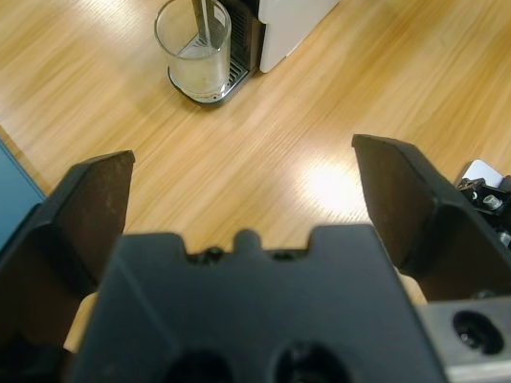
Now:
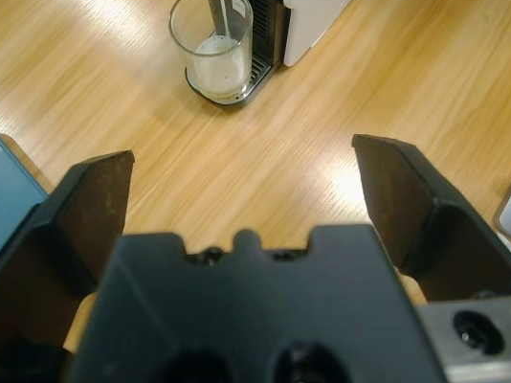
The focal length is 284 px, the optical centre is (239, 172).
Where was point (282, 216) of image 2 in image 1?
[249, 208]
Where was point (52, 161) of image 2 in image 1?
[34, 143]
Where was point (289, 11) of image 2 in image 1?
[264, 25]
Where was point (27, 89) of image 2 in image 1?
[12, 72]
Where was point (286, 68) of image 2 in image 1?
[262, 74]
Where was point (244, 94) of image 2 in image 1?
[222, 94]
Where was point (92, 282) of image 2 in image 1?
on the gripper
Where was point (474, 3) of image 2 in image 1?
[434, 28]
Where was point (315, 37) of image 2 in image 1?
[290, 48]
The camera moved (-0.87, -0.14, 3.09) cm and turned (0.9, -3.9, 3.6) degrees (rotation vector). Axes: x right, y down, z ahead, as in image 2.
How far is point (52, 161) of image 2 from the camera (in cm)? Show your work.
Same point in image 1: (34, 143)
Lens distortion: small
Without the rotation = (34, 143) rotated by (-0.9, 3.9, -3.6) degrees = (61, 160)
Parallax in x = 61 - 52 = 9 px, too small to triangulate
Depth by eye ≈ 32.9 cm
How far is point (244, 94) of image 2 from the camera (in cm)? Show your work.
Same point in image 1: (222, 94)
Lens distortion: small
Without the rotation = (222, 94) rotated by (-0.9, 3.9, -3.6) degrees = (237, 100)
Parallax in x = 237 - 244 = -7 px, too small to triangulate
Depth by eye ≈ 31.2 cm
